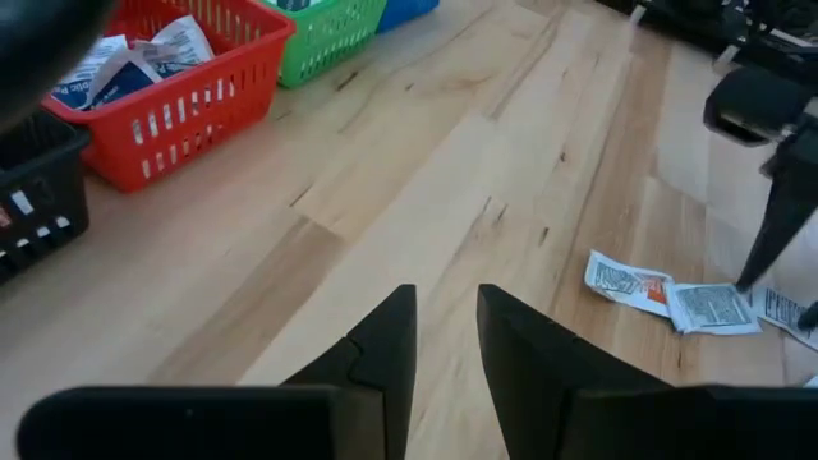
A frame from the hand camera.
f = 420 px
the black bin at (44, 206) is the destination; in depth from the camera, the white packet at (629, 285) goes closer
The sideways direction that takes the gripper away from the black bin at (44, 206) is right.
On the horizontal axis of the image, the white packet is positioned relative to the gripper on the right.
